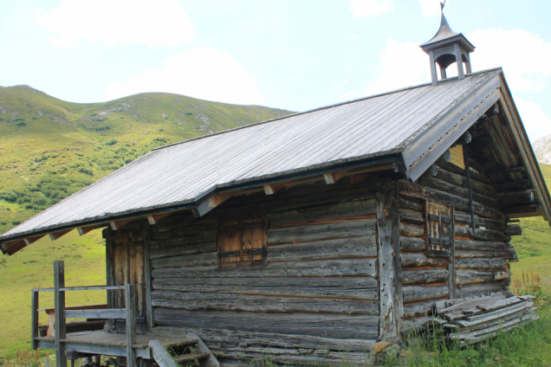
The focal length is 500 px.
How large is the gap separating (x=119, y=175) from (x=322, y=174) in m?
9.41

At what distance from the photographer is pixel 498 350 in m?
7.83

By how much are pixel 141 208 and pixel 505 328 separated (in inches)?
265

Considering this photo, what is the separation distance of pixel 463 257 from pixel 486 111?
3036 millimetres

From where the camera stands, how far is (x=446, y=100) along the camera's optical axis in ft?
30.0

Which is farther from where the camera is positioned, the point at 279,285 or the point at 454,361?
the point at 279,285

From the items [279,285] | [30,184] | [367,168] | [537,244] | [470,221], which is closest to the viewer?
[367,168]

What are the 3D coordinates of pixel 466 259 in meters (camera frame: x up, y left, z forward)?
(-1.60, -4.03, 10.29)

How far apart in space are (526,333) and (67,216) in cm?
941

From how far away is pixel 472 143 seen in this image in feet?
36.7

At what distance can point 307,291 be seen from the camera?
327 inches

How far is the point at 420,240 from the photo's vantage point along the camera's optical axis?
8542 millimetres

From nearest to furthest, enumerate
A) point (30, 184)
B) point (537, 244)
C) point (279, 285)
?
point (279, 285), point (537, 244), point (30, 184)

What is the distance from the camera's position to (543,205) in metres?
12.5

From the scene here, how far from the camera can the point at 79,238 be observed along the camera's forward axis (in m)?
45.4

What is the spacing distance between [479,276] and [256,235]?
5276 mm

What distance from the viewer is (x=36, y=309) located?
35.8 ft

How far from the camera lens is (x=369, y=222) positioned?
7755 millimetres

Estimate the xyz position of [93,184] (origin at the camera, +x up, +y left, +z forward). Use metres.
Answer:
(-0.05, 5.30, 14.78)

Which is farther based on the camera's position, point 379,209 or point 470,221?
point 470,221

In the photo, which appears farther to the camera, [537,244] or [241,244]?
[537,244]

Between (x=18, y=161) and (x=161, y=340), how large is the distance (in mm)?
69463

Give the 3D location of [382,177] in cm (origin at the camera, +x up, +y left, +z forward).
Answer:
(10, -165, 761)
